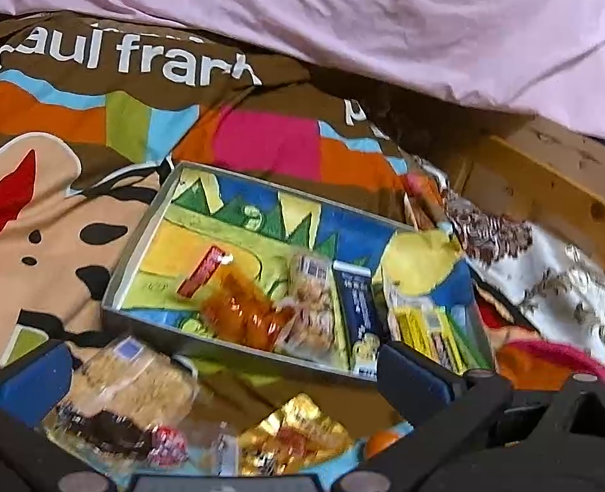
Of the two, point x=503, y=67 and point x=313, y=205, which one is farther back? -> point x=503, y=67
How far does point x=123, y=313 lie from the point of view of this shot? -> 34.1 cm
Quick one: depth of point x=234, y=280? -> 39.1 cm
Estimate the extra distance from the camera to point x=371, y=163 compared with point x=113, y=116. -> 16.2 cm
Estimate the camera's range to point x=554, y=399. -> 8.6 cm
